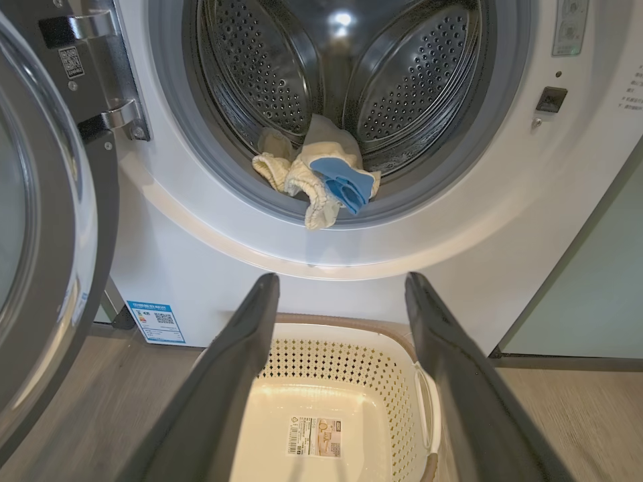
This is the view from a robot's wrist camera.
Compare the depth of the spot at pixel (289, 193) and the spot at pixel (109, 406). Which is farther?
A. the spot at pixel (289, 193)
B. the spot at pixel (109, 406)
B.

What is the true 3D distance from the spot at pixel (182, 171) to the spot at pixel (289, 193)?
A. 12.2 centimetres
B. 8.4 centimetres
A.

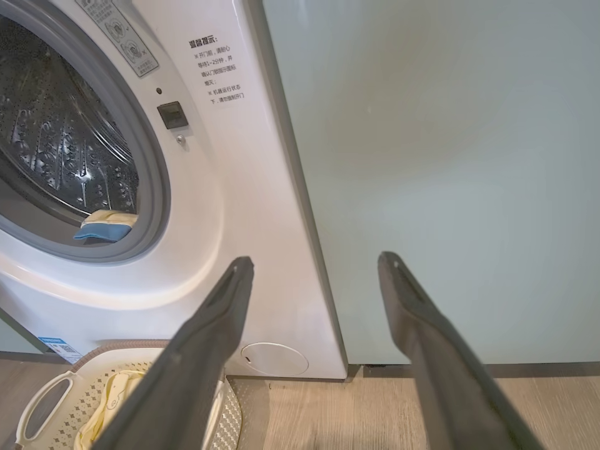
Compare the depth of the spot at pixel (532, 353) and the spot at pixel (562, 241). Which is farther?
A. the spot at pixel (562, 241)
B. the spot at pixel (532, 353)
B.

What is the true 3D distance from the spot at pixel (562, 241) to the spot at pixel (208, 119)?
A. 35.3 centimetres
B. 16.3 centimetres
A.

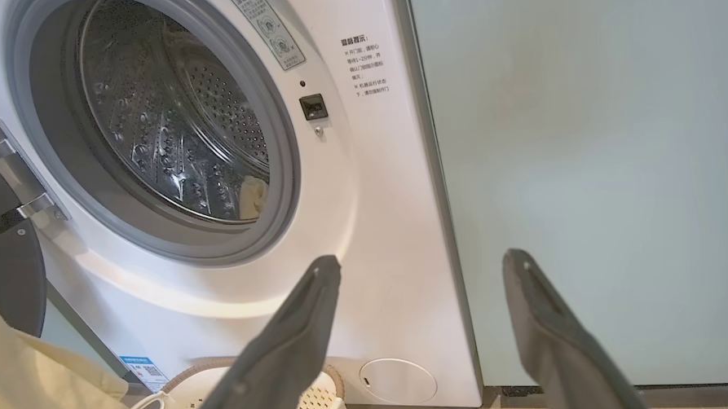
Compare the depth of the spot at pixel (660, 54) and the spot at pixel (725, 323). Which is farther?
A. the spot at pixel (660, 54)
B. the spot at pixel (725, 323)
B.

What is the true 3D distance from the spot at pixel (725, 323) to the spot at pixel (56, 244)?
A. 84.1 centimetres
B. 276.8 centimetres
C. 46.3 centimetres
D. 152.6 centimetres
A.

